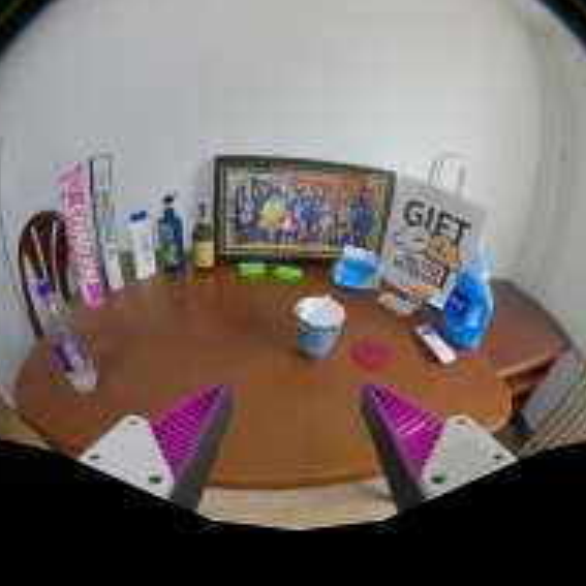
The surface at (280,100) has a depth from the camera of 703 millimetres.
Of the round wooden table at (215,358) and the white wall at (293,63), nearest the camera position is the round wooden table.
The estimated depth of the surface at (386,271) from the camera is 850 millimetres.
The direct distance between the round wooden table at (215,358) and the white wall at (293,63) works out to 887 millimetres.
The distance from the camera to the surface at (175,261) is 769 millimetres.
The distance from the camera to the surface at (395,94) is 710 millimetres.
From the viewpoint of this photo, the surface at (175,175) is 784 millimetres away.
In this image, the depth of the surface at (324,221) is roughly 877 millimetres.
